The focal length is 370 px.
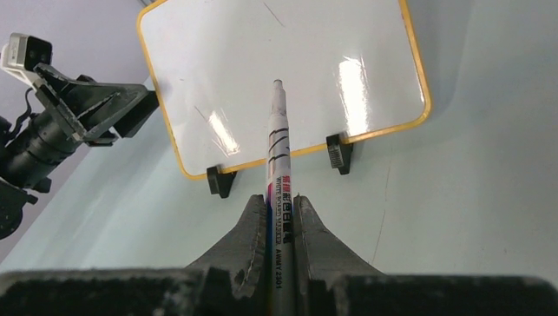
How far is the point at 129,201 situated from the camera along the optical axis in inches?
21.68

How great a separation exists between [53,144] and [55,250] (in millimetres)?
236

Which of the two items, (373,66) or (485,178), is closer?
(485,178)

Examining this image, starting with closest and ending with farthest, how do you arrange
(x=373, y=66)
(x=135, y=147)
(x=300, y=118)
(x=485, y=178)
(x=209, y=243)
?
(x=485, y=178)
(x=373, y=66)
(x=300, y=118)
(x=209, y=243)
(x=135, y=147)

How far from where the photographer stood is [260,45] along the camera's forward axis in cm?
37.4

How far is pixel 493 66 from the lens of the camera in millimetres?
333

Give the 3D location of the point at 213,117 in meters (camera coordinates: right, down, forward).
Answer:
(-0.074, -0.045, 0.420)

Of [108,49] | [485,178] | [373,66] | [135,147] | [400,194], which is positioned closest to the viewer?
[485,178]

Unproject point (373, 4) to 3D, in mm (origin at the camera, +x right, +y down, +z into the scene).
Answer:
(81, -131, 318)

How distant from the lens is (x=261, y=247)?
9.4 cm

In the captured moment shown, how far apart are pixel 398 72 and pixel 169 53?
25.7 centimetres

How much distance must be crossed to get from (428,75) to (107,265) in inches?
17.51

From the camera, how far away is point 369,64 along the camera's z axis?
0.330m

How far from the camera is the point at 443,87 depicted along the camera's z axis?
351 mm

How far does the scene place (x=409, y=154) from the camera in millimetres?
327

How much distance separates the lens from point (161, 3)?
42.1cm

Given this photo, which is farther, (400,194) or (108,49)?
(108,49)

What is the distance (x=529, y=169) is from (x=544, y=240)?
0.055 metres

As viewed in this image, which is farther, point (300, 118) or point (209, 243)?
point (209, 243)

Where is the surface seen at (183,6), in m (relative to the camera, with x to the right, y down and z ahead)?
(-0.104, -0.165, 0.407)

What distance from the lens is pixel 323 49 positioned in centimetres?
34.5

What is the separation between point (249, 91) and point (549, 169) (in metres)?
0.270

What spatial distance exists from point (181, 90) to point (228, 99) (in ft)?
0.214
